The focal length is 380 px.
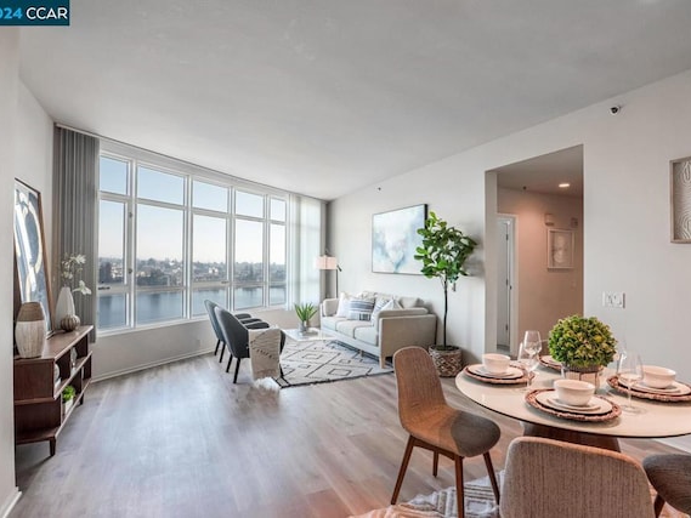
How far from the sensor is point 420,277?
18.1 feet

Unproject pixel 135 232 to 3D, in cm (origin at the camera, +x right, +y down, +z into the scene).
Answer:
(-282, -36, 517)

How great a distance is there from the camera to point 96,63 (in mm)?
2963

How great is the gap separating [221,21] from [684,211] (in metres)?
3.43

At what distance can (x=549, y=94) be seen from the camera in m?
3.13

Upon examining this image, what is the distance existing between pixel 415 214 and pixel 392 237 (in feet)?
2.18

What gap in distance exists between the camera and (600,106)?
10.6ft

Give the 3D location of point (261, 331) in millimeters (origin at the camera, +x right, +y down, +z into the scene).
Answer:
(-942, 822, 4298)

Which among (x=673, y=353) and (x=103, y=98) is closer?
(x=673, y=353)

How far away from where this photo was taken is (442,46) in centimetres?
253

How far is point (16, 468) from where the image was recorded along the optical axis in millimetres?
2569

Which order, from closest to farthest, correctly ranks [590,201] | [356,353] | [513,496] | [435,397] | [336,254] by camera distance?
[513,496] < [435,397] < [590,201] < [356,353] < [336,254]

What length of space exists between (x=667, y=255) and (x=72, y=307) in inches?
204

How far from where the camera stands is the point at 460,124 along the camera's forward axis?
151 inches

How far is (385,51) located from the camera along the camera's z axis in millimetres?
2609

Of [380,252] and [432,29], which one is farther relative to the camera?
[380,252]

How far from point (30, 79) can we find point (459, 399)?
4862 mm

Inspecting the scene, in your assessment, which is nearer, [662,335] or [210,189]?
[662,335]

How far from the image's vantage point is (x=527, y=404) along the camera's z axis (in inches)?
60.5

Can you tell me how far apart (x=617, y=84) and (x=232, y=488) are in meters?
4.00

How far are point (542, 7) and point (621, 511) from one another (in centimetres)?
241

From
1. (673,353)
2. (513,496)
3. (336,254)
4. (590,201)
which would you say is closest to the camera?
(513,496)

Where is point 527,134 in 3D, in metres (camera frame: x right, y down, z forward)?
(1.90, -1.30, 3.90)
